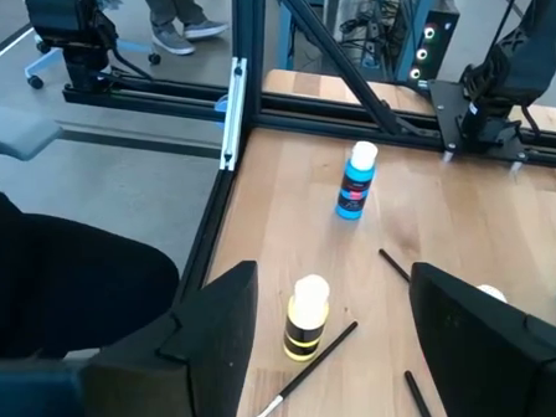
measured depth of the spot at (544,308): 42.5 cm.
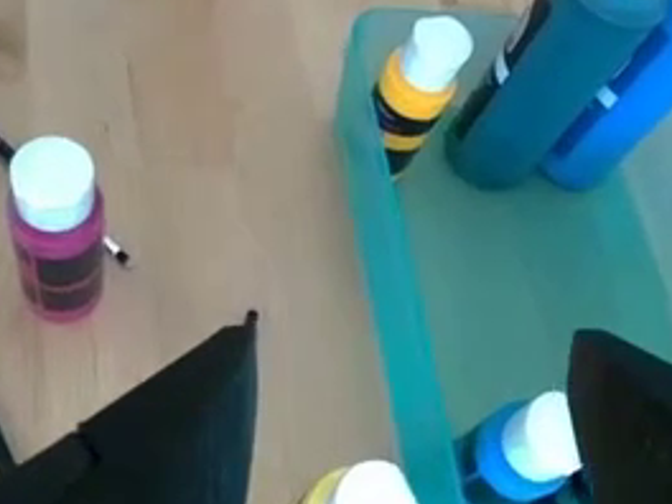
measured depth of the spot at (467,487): 31.4 cm.
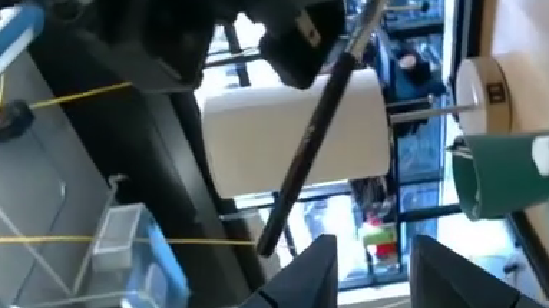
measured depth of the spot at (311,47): 29.2 cm.
